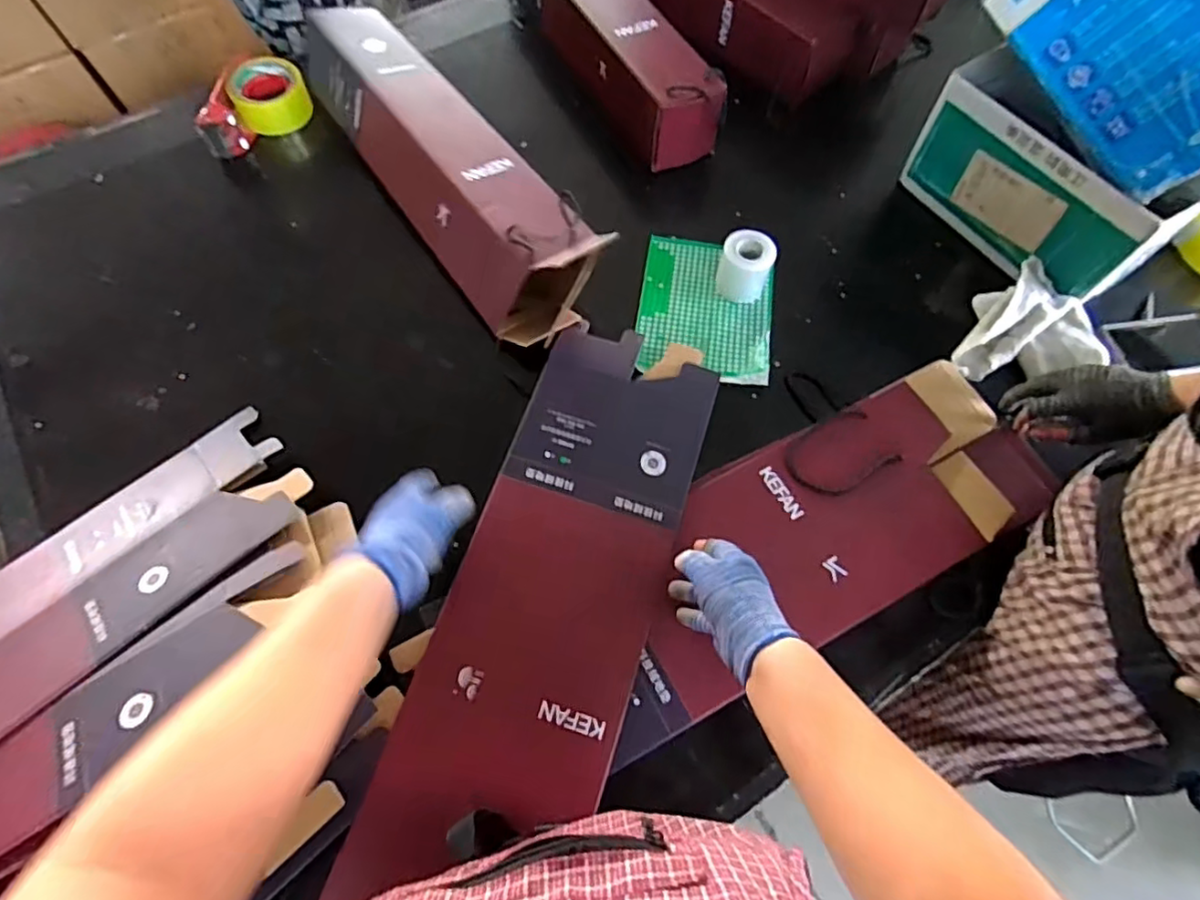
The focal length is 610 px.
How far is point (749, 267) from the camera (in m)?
0.75
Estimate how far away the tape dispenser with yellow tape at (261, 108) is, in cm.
87.2
